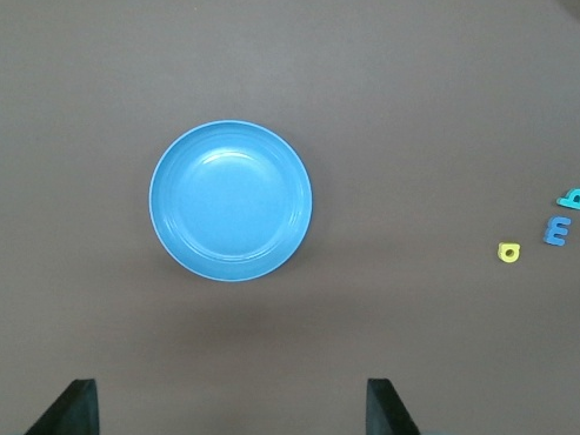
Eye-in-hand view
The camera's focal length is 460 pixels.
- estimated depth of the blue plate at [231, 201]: 56.8 centimetres
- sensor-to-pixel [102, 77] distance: 53.9 centimetres
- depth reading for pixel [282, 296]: 59.7 centimetres
